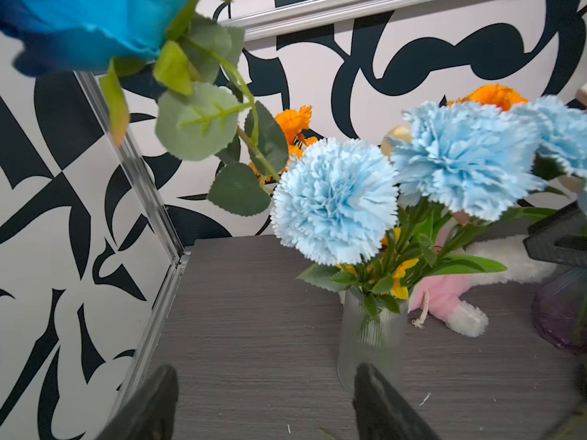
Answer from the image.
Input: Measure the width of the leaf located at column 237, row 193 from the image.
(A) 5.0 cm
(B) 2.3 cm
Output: (B)
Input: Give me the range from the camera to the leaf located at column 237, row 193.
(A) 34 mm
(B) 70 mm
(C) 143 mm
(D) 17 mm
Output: (C)
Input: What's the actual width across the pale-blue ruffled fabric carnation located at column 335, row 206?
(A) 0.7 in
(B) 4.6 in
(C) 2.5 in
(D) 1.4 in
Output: (C)
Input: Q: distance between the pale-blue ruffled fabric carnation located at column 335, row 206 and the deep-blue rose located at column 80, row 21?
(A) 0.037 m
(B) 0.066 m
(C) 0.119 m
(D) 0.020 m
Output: (C)
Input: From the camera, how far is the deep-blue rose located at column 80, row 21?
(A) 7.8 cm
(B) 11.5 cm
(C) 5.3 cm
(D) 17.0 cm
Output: (A)
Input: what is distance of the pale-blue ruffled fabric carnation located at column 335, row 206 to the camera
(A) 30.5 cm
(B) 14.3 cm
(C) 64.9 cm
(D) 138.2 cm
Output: (B)
